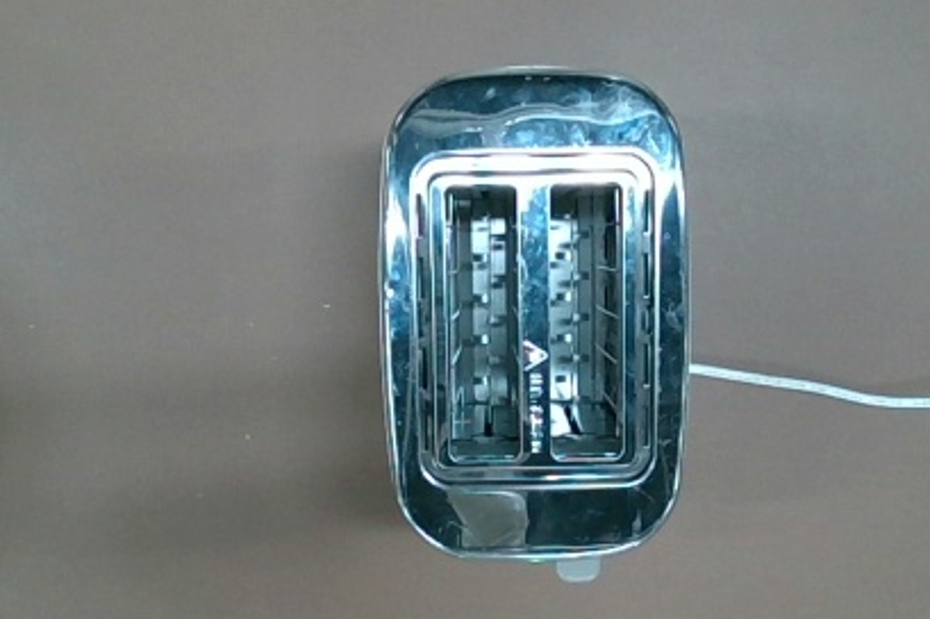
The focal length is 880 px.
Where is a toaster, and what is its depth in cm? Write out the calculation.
Pixel: (537, 326)
Opposite edges: (529, 71), (539, 558)
Apparent size = √((539 - 529)² + (558 - 71)²) = 487 px
Actual size ≈ 24.3 cm
Distance from the camera = focal length × actual size / apparent size = 880 × 24.3 / 487 = 43.9 cm
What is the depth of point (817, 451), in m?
0.629
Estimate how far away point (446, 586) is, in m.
0.638
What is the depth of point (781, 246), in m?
0.613
